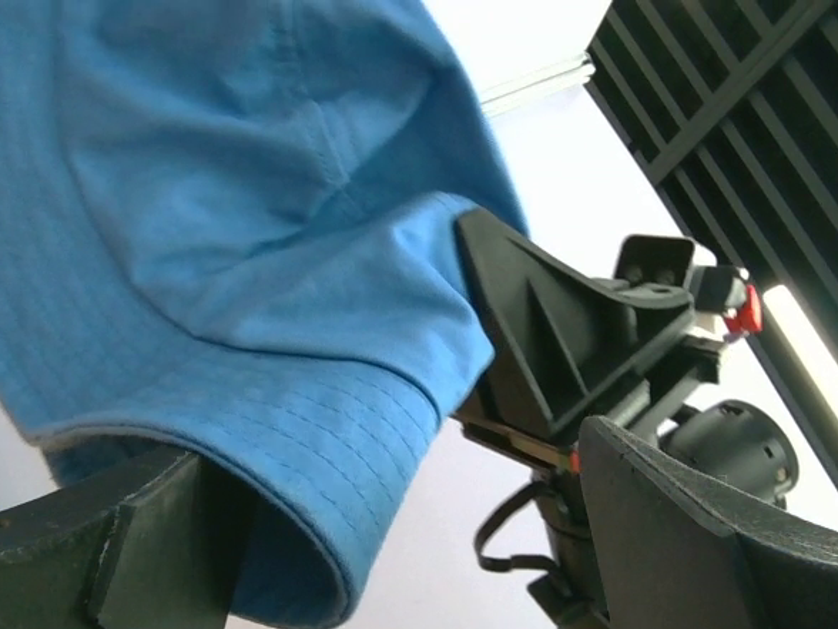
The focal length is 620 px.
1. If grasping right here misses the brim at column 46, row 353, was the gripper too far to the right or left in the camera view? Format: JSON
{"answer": "right"}
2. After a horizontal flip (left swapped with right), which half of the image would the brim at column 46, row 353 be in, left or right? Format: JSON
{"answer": "right"}
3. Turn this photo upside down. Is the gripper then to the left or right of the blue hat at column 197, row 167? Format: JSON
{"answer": "left"}
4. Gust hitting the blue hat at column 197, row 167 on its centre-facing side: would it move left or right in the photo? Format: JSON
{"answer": "left"}
